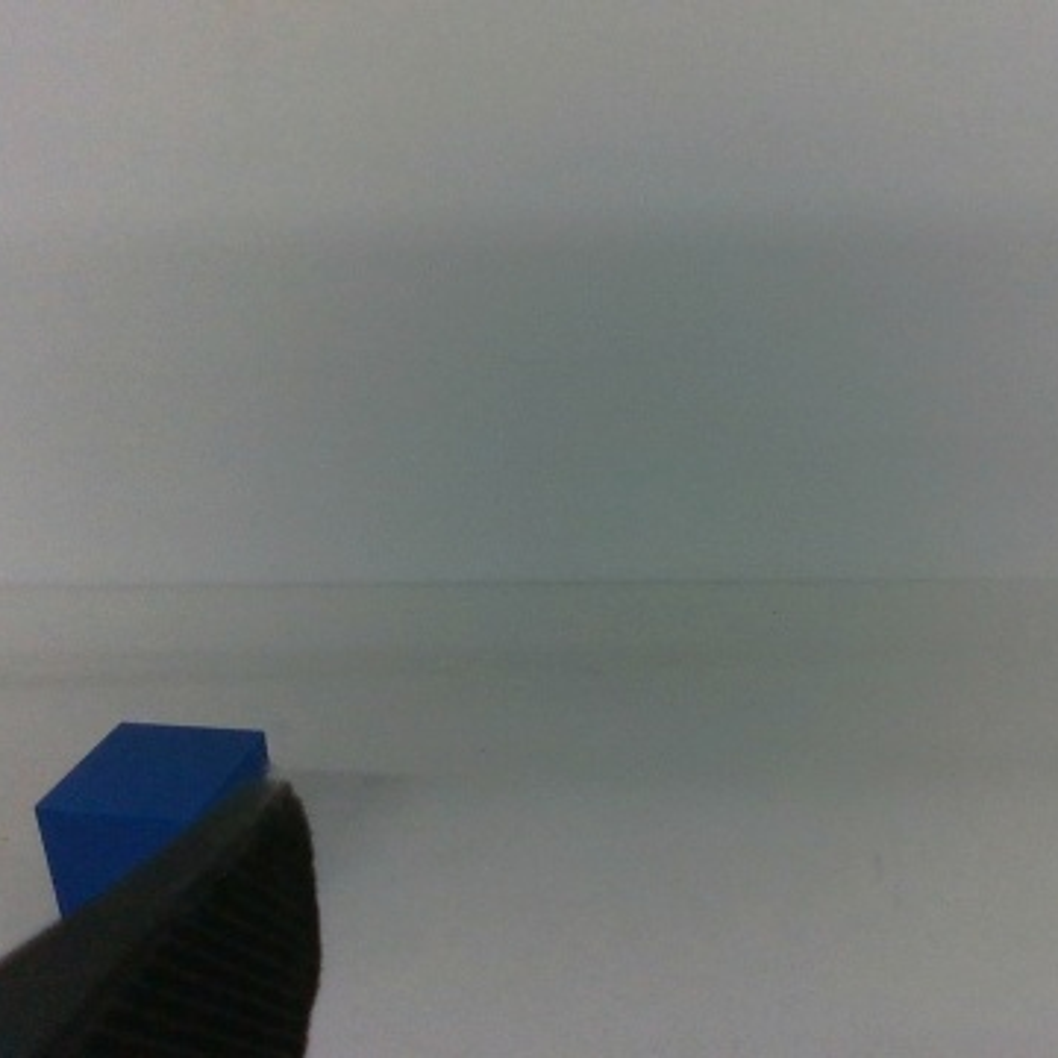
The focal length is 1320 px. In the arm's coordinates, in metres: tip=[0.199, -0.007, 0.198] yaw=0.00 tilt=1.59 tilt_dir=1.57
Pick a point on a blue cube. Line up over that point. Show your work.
Blue cube: pixel (145, 815)
Where the gripper would land: below the picture
Error right in the picture ≈ -0.157 m
Error up in the picture ≈ 0.238 m
Picture right, in the arm's axes = (cos(yaw), sin(yaw)) = (cos(0.00), sin(0.00)) = (1.000, 0.000)
Picture up, in the arm's axes = (-sin(yaw), cos(yaw)) = (0.000, 1.000)
Move = error right · picture right + error up · picture up = -0.157 · (1.000, 0.000) + 0.238 · (0.000, 1.000) = (-0.157, 0.238) m
Target = tip + move = (0.199, -0.007) + (-0.157, 0.238) = (0.042, 0.231) m
Distance to move = √((-0.157)² + 0.238²) = 0.285 m
Lined up before moving (within 0.02 m)? 0.285 ≥ 0.02, so no
